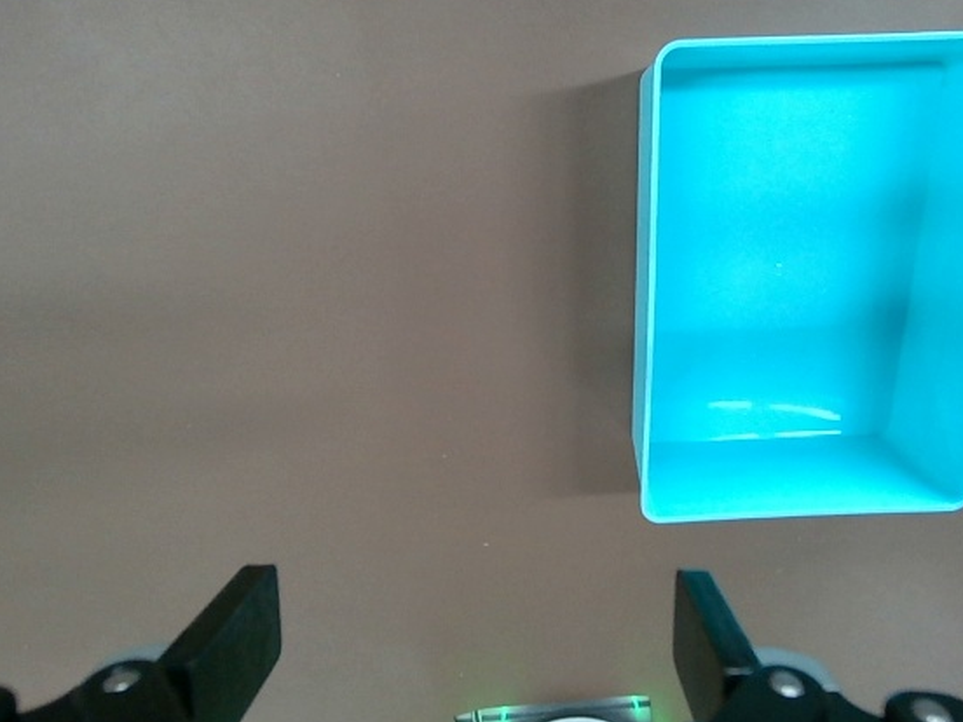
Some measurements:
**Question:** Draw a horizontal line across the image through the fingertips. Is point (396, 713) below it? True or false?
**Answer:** True

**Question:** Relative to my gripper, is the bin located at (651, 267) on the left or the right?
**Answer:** Right!

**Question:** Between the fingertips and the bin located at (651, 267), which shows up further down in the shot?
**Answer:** The fingertips

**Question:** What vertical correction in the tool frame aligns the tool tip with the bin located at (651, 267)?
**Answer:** 74 mm up

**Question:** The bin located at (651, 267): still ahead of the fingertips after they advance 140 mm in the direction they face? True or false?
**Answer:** true

